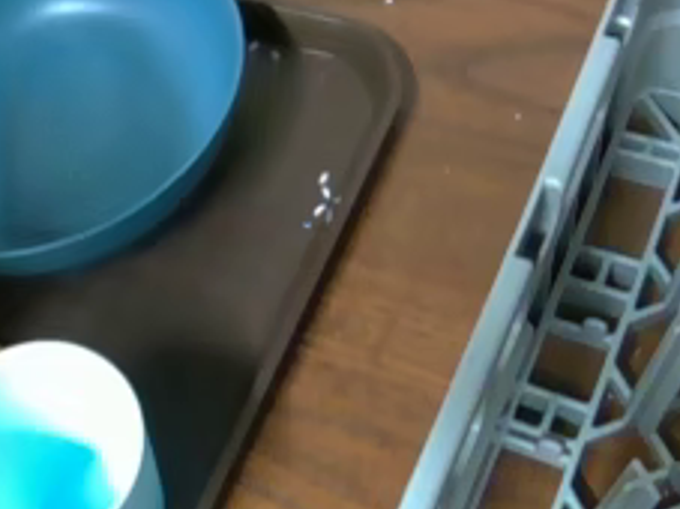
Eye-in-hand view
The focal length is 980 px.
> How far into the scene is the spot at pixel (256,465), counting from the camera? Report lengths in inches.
15.5 in.
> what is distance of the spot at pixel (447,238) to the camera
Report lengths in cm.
44.4 cm.
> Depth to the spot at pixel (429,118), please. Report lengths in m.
0.478 m.
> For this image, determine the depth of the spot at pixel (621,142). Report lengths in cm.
44.3 cm.
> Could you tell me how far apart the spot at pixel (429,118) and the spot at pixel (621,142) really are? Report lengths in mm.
86 mm.
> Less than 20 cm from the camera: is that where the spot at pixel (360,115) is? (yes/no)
No.
